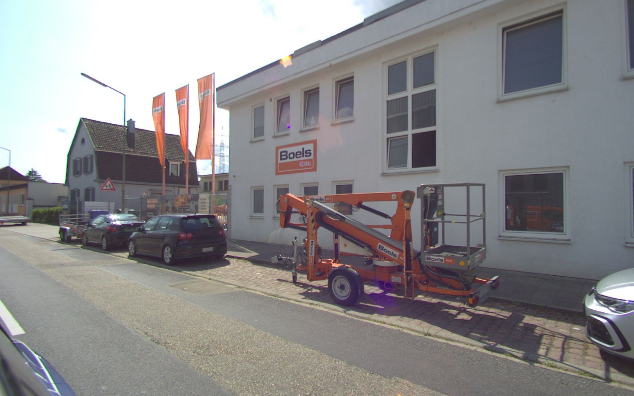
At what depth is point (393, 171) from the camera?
8.87 meters

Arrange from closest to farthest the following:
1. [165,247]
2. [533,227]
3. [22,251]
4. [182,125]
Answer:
[533,227]
[165,247]
[22,251]
[182,125]

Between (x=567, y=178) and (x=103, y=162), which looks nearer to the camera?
(x=567, y=178)

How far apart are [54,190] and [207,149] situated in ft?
109

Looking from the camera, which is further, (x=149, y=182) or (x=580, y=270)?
(x=149, y=182)

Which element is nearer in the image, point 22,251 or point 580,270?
point 580,270

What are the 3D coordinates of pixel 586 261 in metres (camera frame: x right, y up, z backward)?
(4.88, -1.12, -6.18)

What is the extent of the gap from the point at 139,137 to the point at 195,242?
32.5 metres

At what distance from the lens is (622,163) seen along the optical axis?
232 inches

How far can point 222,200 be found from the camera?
47.7 feet

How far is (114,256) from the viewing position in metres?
10.2

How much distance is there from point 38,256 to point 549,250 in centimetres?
1299

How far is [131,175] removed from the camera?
110 feet

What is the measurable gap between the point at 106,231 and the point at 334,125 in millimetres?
9272

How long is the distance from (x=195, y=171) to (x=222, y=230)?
31.8 m

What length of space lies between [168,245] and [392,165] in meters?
6.45

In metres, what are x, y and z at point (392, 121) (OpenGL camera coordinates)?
(2.01, 1.99, -9.06)

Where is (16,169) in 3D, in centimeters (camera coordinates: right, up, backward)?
(-5270, 488, -5901)

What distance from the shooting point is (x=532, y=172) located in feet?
22.5

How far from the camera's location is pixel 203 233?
9.61m

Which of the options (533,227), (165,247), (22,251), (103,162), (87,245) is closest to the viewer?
(533,227)

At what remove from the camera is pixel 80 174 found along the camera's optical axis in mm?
34438

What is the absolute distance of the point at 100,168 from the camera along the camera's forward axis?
31.6 m
